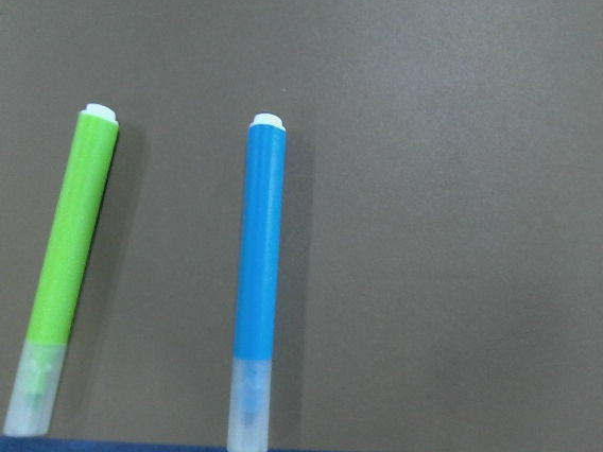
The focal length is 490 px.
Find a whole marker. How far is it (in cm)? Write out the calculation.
Pixel: (36, 382)
Edge pixels: (24, 435), (102, 106)
Apparent span = √((102 − 24)² + (435 − 106)²) = 338 px
Physical span ≈ 13.4 cm
Depth = focal length × physical span / apparent span = 490 × 13.4 / 338 = 19.4 cm
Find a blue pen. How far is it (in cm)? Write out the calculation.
Pixel: (265, 159)
Edge pixels: (237, 284), (277, 287)
Apparent span = √((277 − 237)² + (287 − 284)²) = 40 px
Physical span ≈ 1.5 cm
Depth = focal length × physical span / apparent span = 490 × 1.5 / 40 = 18.4 cm
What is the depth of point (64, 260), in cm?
19.5
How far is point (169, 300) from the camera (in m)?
0.20
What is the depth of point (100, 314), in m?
0.20
